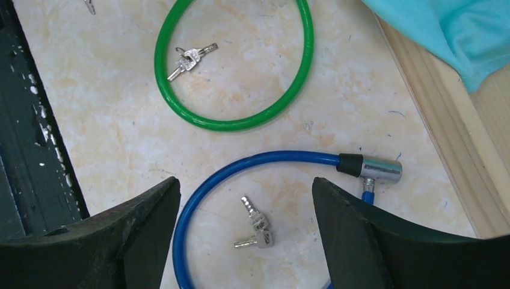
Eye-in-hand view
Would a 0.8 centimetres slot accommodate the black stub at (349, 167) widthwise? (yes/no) No
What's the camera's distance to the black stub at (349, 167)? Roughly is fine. 26 centimetres
